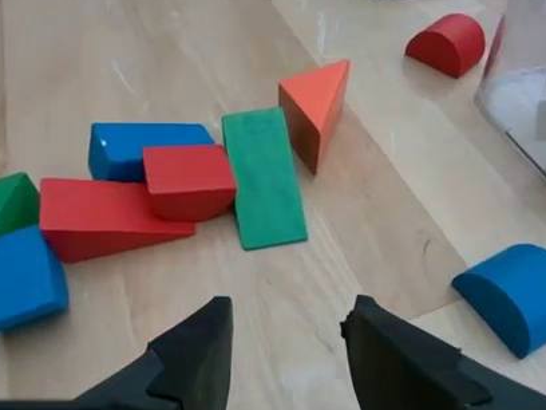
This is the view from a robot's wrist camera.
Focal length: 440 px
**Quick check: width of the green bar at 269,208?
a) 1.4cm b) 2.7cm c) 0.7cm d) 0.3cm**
b

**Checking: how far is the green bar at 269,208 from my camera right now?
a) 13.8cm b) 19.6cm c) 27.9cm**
b

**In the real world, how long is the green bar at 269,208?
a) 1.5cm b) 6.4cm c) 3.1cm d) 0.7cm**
b

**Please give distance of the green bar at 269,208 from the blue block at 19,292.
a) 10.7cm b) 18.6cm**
a

